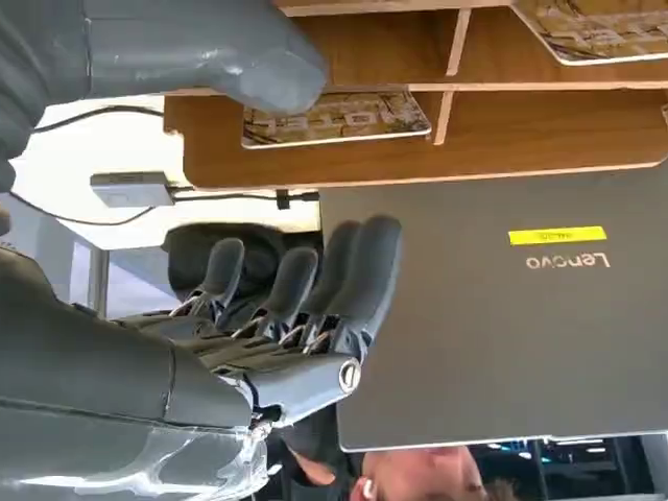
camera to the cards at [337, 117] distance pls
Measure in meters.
0.140 m.
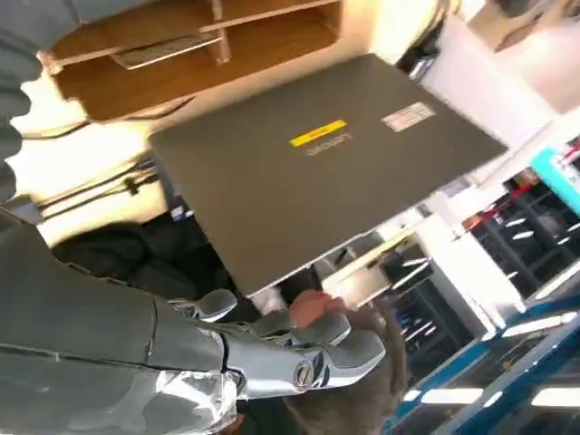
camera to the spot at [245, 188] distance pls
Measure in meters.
0.438 m.
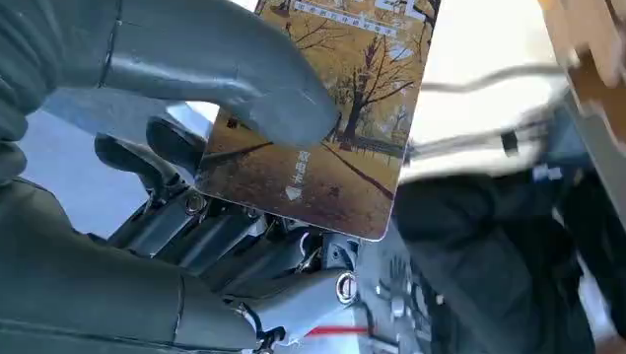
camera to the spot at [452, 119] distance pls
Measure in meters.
0.437 m.
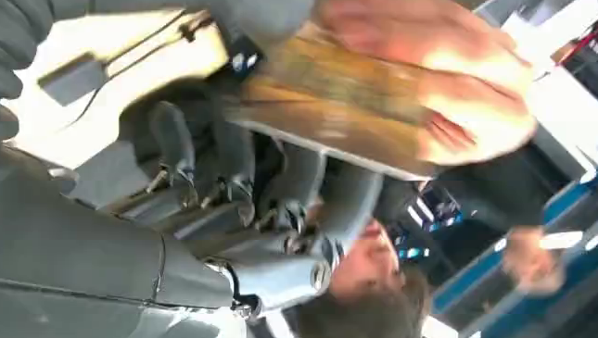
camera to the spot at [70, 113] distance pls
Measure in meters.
0.519 m.
